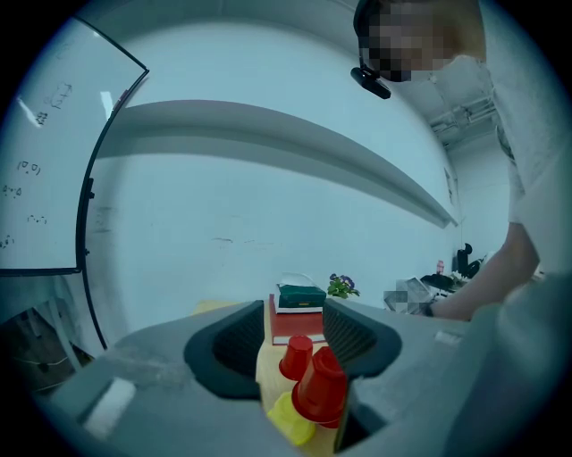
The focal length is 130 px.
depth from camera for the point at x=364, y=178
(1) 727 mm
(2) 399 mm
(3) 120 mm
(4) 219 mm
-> 1
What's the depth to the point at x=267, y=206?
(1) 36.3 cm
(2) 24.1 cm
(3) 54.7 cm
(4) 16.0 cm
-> 3
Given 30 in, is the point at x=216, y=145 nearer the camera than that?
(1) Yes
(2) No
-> 1
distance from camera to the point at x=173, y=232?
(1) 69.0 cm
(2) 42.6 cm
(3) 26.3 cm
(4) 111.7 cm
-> 2
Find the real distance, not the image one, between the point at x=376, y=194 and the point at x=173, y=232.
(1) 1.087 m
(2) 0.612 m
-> 1
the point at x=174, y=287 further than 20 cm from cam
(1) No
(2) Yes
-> 2
